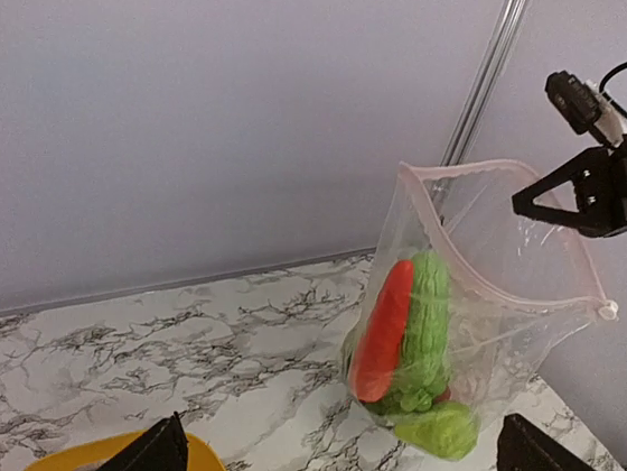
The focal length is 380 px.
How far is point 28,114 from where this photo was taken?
1.185ft

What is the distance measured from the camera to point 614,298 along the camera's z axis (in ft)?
1.683

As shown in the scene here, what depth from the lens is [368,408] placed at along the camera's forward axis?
36.3cm

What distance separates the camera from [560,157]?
58.6 cm

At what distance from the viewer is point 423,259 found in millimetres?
276

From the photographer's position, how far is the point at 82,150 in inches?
16.83

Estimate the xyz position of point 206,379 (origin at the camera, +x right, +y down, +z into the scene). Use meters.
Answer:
(-0.148, 0.195, 0.478)

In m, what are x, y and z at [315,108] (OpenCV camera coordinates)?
(0.001, -0.199, 0.570)

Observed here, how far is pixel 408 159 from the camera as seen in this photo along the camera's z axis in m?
0.742

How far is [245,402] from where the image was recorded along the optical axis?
1.527ft

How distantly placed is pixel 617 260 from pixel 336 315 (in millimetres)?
513

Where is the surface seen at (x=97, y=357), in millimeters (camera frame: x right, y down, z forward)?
(-305, 167, 455)

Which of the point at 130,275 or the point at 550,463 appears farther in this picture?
the point at 130,275

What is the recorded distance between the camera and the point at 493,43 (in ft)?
2.111

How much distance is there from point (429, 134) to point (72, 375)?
75.4 centimetres

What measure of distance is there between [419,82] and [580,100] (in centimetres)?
42.9

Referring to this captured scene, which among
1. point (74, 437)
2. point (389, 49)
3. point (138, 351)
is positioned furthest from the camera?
point (389, 49)

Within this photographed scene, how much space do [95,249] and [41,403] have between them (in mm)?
241

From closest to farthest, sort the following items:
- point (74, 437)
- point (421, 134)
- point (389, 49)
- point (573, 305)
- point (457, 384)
point (573, 305)
point (457, 384)
point (74, 437)
point (389, 49)
point (421, 134)

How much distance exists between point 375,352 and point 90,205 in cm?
43.0

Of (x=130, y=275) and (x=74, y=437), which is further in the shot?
(x=130, y=275)

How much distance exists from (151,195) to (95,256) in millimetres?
135

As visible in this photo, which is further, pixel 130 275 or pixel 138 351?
pixel 130 275
